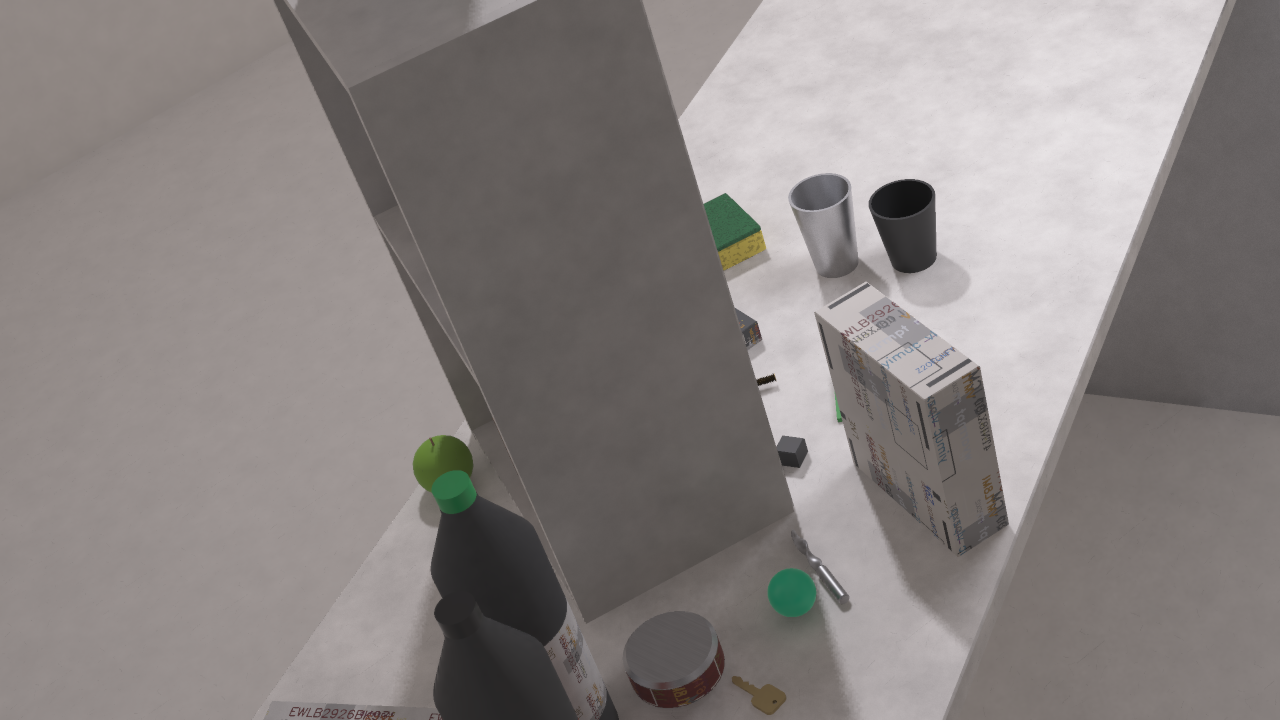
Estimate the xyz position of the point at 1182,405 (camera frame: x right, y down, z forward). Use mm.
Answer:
(925, 78, 2829)

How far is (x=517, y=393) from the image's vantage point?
1356 mm

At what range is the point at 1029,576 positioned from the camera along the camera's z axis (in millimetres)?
2642

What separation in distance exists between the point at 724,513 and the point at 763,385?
8.34 inches

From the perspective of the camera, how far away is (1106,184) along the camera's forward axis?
1802mm

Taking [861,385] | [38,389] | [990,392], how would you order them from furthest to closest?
1. [38,389]
2. [990,392]
3. [861,385]

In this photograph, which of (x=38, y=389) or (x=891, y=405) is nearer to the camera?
(x=891, y=405)

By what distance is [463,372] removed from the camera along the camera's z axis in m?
1.71

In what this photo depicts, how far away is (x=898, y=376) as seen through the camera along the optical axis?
1375 mm

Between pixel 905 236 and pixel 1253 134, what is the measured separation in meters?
0.93

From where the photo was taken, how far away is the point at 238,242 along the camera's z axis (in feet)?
13.34

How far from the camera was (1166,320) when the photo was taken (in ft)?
8.92

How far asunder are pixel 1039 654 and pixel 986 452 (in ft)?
3.97

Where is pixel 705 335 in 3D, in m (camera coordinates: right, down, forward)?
(0.056, -0.021, 1.406)

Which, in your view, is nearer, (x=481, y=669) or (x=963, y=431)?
(x=481, y=669)

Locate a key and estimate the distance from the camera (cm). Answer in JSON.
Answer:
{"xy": [762, 695], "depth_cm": 140.5}

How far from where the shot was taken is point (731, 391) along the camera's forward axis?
1451mm

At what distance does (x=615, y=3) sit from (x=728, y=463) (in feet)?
1.52

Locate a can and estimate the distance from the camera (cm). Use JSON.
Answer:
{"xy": [674, 659], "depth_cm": 141.9}
